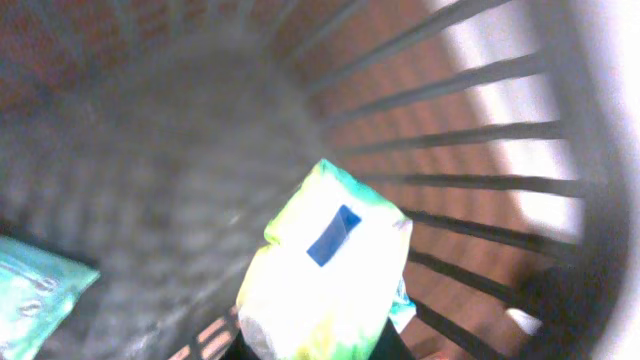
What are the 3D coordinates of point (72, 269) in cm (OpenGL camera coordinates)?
(-19.6, -7.0, -25.3)

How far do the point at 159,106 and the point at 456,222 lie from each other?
25.4 centimetres

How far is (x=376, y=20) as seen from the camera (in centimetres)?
21.1

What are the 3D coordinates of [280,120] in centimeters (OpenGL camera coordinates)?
(-3.9, 5.8, -31.0)

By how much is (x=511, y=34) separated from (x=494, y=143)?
6.5 cm

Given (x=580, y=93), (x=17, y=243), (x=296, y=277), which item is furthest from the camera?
(x=17, y=243)

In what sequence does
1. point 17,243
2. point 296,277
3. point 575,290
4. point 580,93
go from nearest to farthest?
point 296,277, point 580,93, point 575,290, point 17,243

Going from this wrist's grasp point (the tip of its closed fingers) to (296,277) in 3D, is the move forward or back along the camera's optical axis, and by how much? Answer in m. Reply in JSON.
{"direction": "back", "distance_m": 0.020}

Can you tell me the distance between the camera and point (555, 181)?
175mm

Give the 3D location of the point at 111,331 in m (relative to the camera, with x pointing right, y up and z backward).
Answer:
(-0.178, -0.128, -0.273)

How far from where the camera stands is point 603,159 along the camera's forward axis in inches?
5.88

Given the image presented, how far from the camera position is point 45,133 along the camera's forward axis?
240mm

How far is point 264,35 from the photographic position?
29.3 cm

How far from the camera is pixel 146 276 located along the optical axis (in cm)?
28.0

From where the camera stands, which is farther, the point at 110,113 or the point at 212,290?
the point at 212,290

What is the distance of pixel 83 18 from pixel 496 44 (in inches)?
9.27

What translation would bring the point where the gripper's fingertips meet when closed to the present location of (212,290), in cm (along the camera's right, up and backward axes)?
(-10.1, -6.9, -20.7)

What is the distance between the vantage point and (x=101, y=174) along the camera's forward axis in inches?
10.16

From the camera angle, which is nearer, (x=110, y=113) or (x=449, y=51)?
(x=449, y=51)

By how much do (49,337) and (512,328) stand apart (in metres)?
0.333

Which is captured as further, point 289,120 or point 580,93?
point 289,120

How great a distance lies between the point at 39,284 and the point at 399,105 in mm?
296

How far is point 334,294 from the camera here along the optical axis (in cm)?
7.3

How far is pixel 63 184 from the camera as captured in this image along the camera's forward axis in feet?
0.817

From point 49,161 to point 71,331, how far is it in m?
0.139

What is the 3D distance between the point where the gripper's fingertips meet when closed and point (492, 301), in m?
0.142

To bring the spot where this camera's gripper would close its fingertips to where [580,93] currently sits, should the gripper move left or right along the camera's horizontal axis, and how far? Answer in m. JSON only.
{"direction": "right", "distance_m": 0.115}
